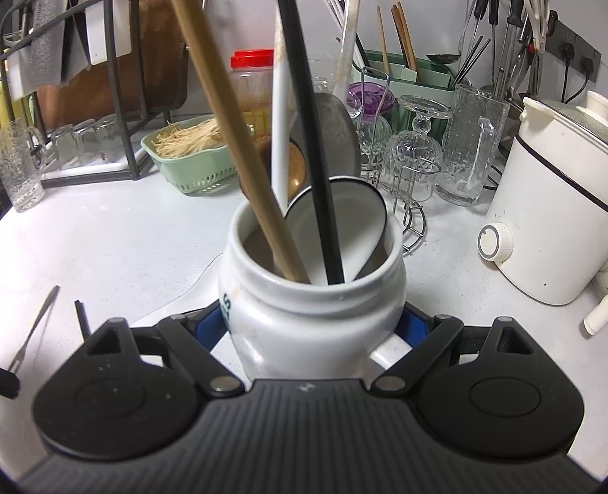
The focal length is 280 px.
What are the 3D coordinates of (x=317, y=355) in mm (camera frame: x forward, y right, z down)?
(85, 3, 39)

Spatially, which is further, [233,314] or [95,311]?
[95,311]

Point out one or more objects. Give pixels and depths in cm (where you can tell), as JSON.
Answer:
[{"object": "red-lidded jar", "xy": [253, 91], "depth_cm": 36.3}, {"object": "white cooker", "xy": [558, 205]}, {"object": "glass pitcher", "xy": [475, 144]}, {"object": "white ceramic jar", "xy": [312, 307], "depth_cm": 8.2}, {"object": "wooden stick", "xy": [235, 140], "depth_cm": 5.9}, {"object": "black chopstick", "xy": [314, 144], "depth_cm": 7.4}]

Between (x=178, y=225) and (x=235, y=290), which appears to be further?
(x=178, y=225)

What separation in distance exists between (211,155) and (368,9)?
0.353m

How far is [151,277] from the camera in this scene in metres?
0.238

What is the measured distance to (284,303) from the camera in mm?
83

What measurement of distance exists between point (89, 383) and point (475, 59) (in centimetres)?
54.7

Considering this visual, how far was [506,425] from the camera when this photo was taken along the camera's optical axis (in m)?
0.036

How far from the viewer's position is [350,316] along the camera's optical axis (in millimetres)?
85

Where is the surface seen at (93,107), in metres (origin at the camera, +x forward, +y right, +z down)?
(0.367, -0.396, -0.236)

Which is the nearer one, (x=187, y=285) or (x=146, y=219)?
(x=187, y=285)

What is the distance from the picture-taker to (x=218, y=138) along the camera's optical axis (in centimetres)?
30.5

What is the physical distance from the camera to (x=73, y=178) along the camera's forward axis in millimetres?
366

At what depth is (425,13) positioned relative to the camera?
13.25 inches

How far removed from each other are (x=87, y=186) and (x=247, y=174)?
474mm

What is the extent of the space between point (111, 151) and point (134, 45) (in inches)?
7.33

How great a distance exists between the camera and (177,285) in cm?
23.4
